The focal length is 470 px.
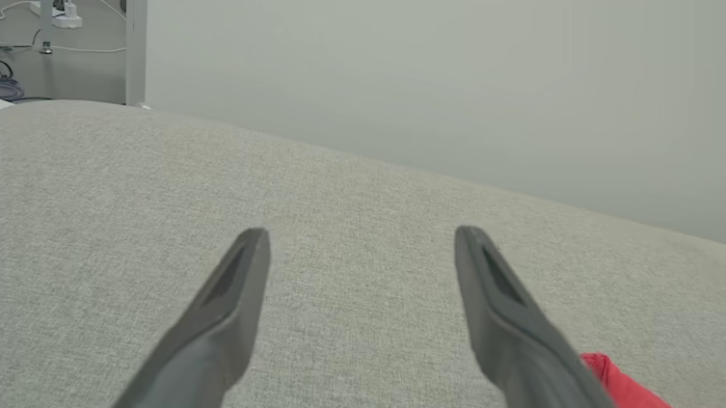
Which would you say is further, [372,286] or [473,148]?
[473,148]

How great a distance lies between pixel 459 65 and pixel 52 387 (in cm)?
61.0

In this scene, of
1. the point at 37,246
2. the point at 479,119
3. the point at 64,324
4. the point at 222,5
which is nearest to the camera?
the point at 64,324

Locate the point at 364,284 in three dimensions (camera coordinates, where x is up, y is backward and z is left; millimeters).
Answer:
(-52, -304, -1)

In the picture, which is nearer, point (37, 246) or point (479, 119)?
point (37, 246)

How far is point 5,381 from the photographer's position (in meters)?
0.198

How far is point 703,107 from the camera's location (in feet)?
2.240

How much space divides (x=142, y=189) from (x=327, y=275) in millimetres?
153

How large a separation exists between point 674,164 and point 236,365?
82.1cm

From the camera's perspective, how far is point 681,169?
0.735m

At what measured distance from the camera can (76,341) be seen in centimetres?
22.2

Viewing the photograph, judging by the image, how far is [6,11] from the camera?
1656 millimetres

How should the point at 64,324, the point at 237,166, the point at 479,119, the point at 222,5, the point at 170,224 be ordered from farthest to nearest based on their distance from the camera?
the point at 479,119, the point at 222,5, the point at 237,166, the point at 170,224, the point at 64,324

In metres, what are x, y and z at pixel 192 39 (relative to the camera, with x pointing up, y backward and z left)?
(0.238, -0.669, 0.246)

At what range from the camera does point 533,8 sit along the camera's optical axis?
2.056 ft

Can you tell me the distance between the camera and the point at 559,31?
2.097 feet

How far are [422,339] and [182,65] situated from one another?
0.586m

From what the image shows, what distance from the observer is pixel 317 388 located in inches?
9.21

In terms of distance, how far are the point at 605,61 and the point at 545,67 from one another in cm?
8.0

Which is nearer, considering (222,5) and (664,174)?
(222,5)

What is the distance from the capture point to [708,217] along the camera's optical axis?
77.5 centimetres

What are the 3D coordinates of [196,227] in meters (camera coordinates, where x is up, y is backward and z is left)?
(-0.015, -0.312, 0.112)

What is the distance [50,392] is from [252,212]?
17.0 cm
